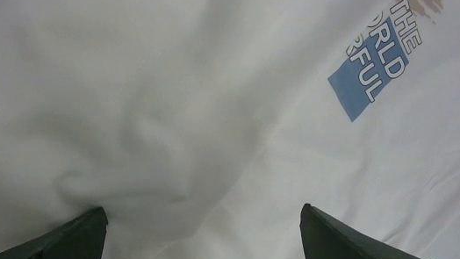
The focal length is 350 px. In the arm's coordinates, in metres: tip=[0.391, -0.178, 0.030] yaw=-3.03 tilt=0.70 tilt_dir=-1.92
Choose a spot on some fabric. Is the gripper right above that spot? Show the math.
Fabric: pixel (165, 93)
Going straight down, the gripper lands at: (186, 202)
Gap right in the picture ≈ -0.009 m
Gap up in the picture ≈ 0.051 m
Picture right, in the arm's axes = (cos(yaw), sin(yaw)) = (cos(-3.03), sin(-3.03)) = (-0.994, -0.111)
Picture up, in the arm's axes = (-sin(yaw), cos(yaw)) = (0.111, -0.994)
Move = gap right * picture right + gap up * picture up = -0.009 * (-0.994, -0.111) + 0.051 * (0.111, -0.994) = (0.015, -0.050) m
Target = tip + move = (0.391, -0.178) + (0.015, -0.050) = (0.406, -0.228) m
Length of the move = sqrt(0.015^2 + (-0.050)^2) = 0.052 m
Lined up (within 0.02 m)? 0.052 >= 0.02, so no
